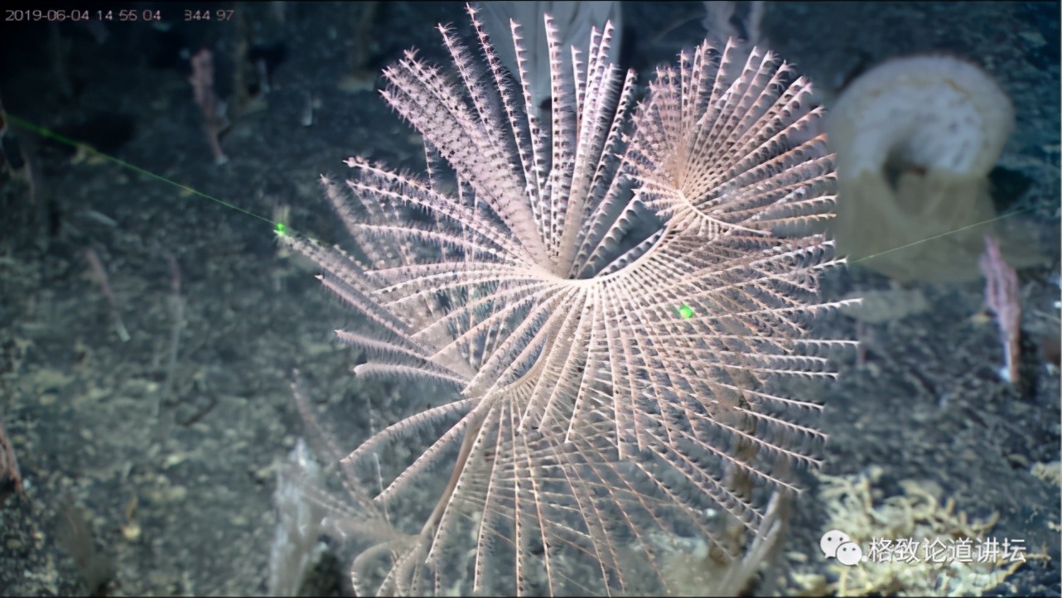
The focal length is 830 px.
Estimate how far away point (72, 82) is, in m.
0.791
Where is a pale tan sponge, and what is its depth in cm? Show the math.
Pixel: (917, 166)
Opposite edges: (902, 278), (934, 55)
Size in pixels = sqrt((934 - 902)^2 + (278 - 55)^2) = 225 px
Physical size: about 23.0 cm
Distance = focal length * physical size / size in pixels = 830 * 23.0 / 225 = 84.8 cm
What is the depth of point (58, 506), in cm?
83.7
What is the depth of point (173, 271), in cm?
81.9
